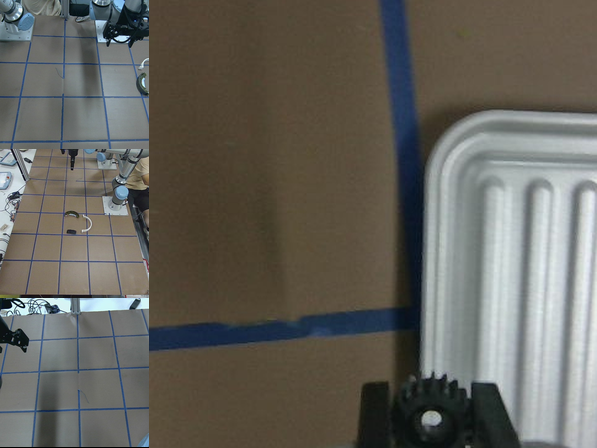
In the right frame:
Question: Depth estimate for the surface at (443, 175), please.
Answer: 225 millimetres

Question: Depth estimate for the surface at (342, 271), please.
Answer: 234 millimetres

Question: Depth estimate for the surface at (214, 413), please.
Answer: 240 millimetres

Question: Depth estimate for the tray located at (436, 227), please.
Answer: 226 millimetres

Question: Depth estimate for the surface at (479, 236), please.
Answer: 233 millimetres

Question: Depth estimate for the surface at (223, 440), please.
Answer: 242 millimetres

